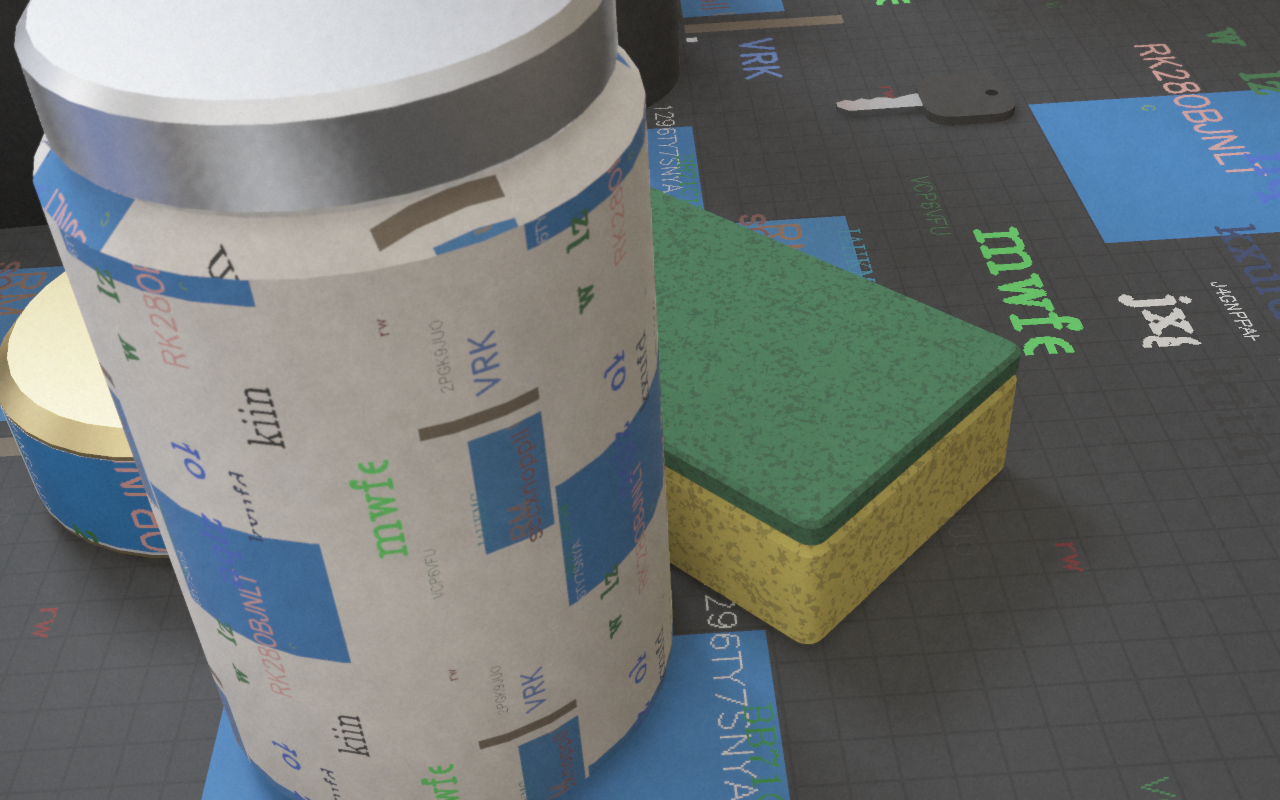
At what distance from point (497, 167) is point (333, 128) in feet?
0.070

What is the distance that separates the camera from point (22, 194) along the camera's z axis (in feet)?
1.287

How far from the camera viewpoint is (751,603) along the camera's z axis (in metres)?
0.266

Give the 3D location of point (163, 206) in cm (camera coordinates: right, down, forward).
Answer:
(-5.6, -2.3, 16.5)

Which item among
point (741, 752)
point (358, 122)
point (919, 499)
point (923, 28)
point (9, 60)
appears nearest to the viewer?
point (358, 122)

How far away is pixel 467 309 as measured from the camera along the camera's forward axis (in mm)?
170

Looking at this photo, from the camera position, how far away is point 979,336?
0.282 m

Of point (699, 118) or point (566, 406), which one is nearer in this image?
point (566, 406)

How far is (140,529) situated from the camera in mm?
280

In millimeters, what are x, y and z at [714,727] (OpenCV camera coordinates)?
(13, 58, 250)

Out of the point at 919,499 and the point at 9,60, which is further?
the point at 9,60

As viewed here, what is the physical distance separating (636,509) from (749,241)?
0.371 ft

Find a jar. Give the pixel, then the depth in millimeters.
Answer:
[380,367], 171 millimeters

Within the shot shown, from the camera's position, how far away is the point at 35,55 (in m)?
0.167

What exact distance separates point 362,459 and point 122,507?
0.390 feet

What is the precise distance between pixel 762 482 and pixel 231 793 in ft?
0.351

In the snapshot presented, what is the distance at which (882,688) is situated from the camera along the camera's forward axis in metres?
0.255

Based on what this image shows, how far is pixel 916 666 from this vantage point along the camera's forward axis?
25.8 cm
